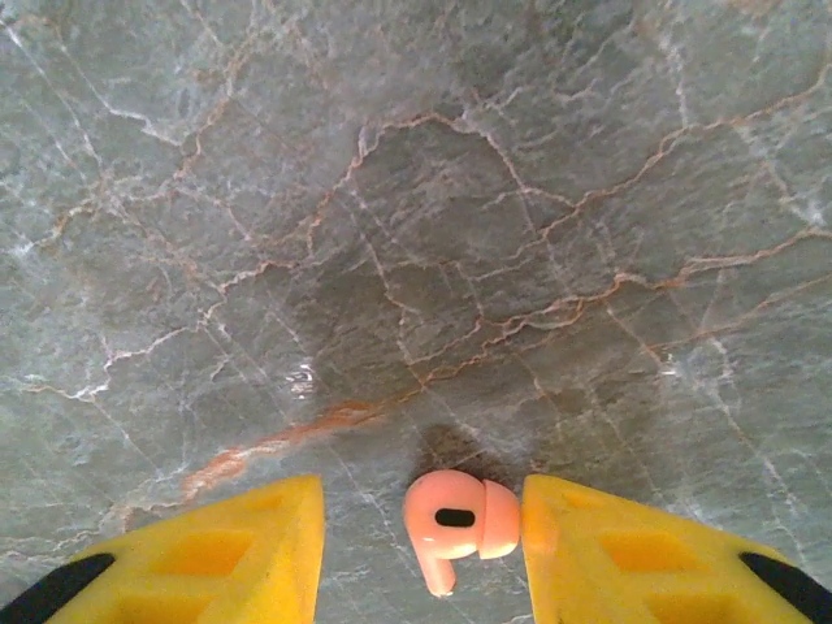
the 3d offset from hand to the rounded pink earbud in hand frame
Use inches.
Right by 0.3 in / down by 0.1 in / back by 0.1 in
